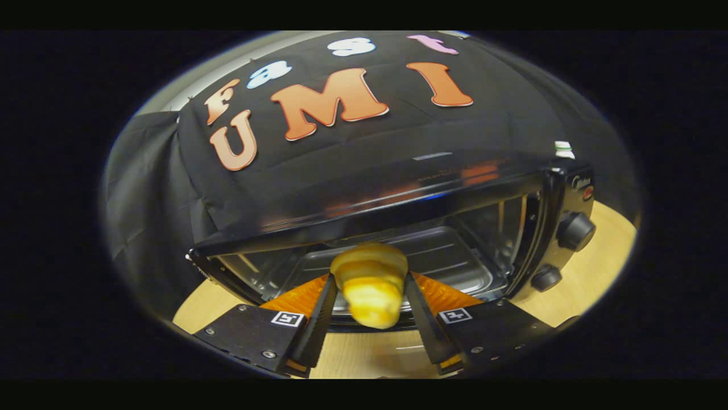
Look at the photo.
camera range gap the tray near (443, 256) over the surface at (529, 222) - 11.2 centimeters
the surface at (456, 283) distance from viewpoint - 15.2 centimeters
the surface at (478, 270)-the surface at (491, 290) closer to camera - the surface at (491, 290)
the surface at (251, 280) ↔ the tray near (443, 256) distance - 23.1 centimeters
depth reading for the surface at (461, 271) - 16.4 centimeters
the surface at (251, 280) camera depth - 17.8 centimeters
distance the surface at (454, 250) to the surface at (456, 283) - 5.5 centimeters
